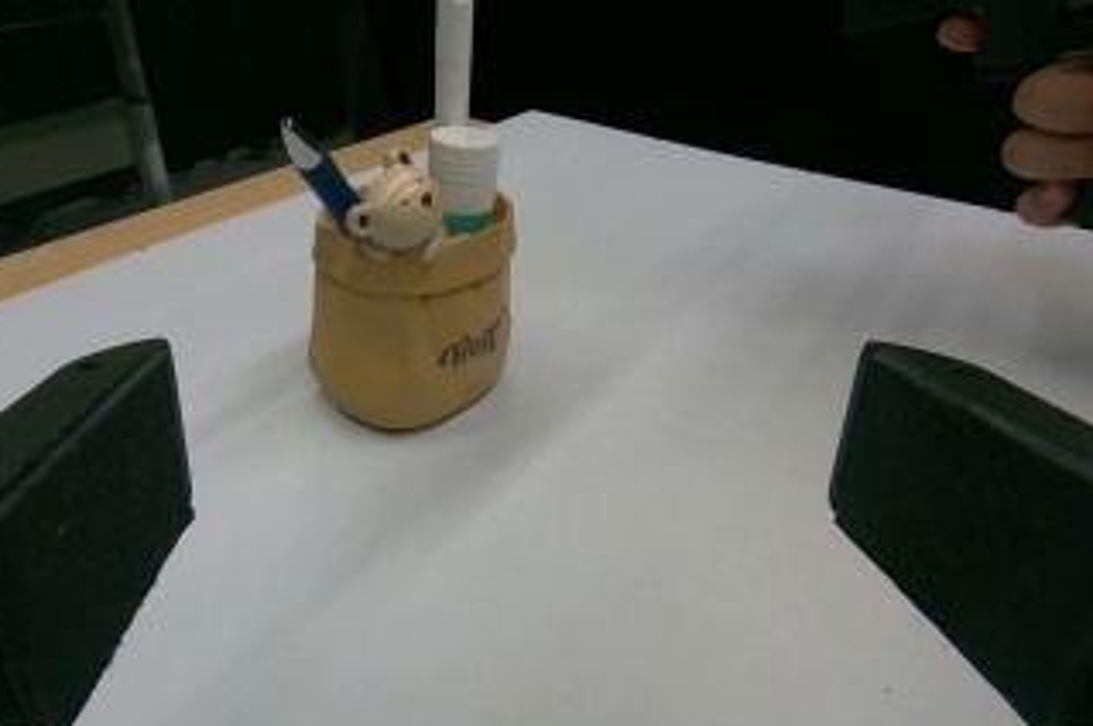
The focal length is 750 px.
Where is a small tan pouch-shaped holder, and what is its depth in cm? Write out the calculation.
Location: (412, 316)
Edge pixels: (313, 313), (508, 313)
Span in the image = 508 - 313 = 195 px
Real span: about 7.7 cm
Distance from the camera = focal length * real span / span in the image = 750 * 7.7 / 195 = 29.6 cm
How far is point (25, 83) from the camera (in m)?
1.819
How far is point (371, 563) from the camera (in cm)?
24.4
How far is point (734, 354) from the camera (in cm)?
35.1
